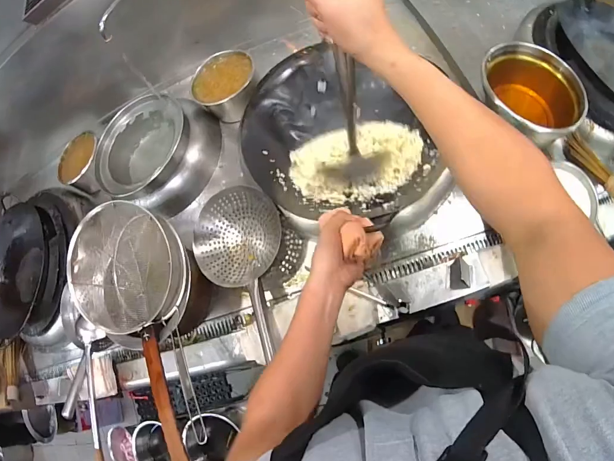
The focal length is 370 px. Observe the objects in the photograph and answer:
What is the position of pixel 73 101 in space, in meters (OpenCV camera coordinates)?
(-0.940, -0.547, 1.192)

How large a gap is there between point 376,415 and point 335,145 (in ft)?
1.813

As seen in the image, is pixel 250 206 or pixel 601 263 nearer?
pixel 601 263

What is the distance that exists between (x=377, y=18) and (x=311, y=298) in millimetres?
365

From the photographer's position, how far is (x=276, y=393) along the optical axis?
1.390 ft

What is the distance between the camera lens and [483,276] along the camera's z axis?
69.2 centimetres

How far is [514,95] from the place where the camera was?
67.1 cm

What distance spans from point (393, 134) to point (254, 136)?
28.7 cm

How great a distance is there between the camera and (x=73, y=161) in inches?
40.08

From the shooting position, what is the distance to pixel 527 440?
0.156 m

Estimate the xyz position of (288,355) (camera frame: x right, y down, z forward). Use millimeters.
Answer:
(-24, 164, 459)

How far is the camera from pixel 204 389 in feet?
4.926

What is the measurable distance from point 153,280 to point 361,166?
0.488 meters

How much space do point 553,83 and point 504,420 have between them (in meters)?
0.796

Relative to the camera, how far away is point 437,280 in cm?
70.8

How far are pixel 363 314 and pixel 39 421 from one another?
164.2cm

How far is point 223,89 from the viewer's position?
0.909 m

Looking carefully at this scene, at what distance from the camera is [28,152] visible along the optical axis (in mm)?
1233

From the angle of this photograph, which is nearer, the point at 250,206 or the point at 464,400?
the point at 464,400

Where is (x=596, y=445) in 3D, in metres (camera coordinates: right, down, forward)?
(0.162, 0.114, 0.126)
